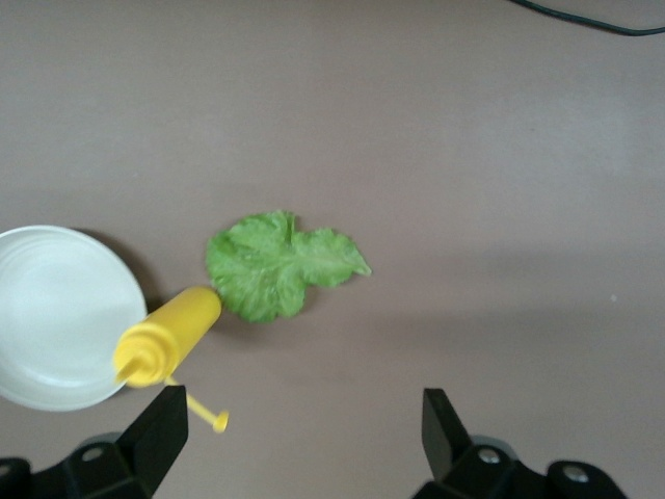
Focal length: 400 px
<question>Estimate the offset from the camera to the leaf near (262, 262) in centimeters, expressed along x forward, y right, z down.</question>
<answer>(42.1, -7.6, 1.2)</answer>
<question>Report the 3D vector pointing from the gripper's fingertips to the yellow squeeze bottle. Axes: x forward, y right, z down. Units: centimeters.</question>
<answer>(12.8, -12.2, 1.1)</answer>
